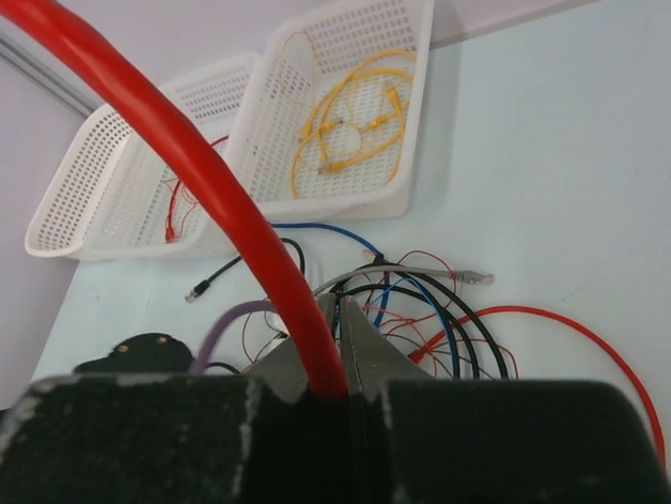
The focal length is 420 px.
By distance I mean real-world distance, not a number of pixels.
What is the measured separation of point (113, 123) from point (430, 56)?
0.68 m

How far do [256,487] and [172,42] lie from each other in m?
0.83

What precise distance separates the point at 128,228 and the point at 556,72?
66.7 cm

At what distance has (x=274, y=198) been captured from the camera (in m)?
0.61

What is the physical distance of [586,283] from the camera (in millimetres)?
393

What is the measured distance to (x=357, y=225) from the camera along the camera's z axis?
0.55 meters

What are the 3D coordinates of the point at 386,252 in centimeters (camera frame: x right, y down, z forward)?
(6.2, 0.0, 51.1)

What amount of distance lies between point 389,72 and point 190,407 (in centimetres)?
66.8

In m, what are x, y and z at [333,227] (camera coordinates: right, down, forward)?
(-0.002, -0.033, 0.559)

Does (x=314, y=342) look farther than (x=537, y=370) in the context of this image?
No

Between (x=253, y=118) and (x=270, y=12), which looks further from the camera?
(x=270, y=12)

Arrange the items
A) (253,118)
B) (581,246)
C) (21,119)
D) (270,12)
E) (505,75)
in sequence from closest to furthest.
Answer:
1. (581,246)
2. (505,75)
3. (253,118)
4. (270,12)
5. (21,119)

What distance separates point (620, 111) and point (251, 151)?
45.1 cm

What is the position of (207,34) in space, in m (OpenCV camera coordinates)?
(-0.212, -0.361, 0.695)

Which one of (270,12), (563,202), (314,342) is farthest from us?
(270,12)

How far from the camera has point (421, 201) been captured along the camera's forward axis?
519mm

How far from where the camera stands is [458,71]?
0.58 metres

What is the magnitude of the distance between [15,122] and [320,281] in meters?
0.70

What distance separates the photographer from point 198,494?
29mm

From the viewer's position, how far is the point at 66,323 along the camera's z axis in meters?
0.75

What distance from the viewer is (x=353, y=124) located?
2.041 ft

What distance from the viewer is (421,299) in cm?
44.8

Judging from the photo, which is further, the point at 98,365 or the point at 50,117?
the point at 50,117
